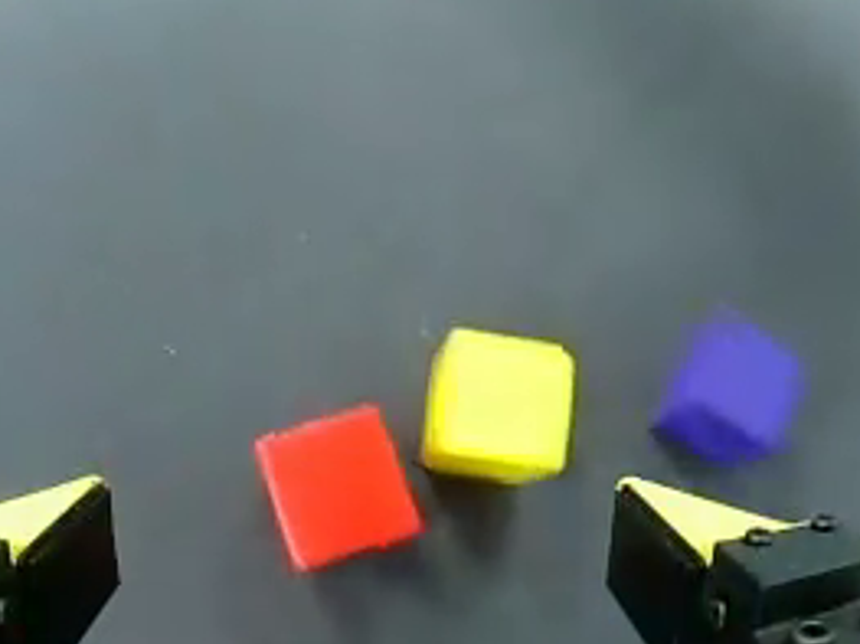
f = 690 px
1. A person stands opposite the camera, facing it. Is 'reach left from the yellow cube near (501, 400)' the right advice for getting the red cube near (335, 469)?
no
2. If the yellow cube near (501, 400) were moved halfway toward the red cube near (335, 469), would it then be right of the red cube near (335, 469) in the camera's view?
yes
